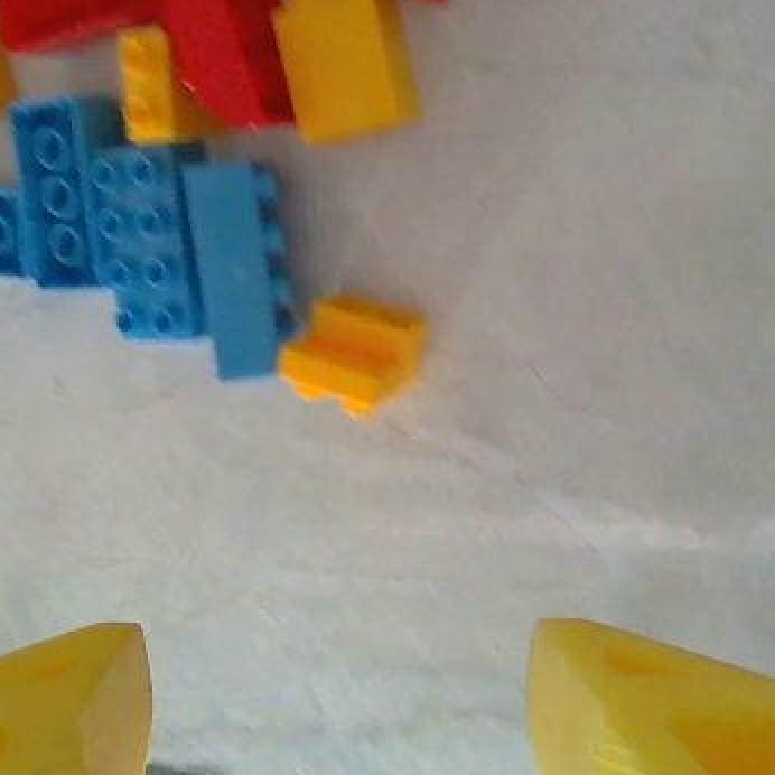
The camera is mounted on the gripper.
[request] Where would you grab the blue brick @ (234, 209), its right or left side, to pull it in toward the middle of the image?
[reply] right
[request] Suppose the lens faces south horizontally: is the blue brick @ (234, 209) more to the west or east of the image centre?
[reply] east
